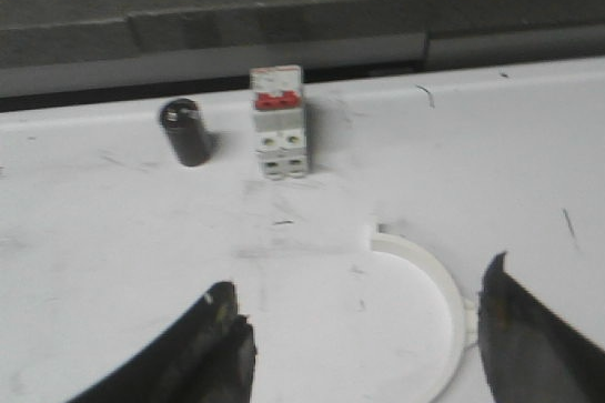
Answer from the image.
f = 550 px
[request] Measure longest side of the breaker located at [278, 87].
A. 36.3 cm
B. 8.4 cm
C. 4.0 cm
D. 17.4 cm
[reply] B
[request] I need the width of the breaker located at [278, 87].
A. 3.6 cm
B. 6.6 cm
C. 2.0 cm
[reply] A
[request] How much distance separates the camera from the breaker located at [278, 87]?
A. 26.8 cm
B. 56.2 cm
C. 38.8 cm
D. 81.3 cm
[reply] C
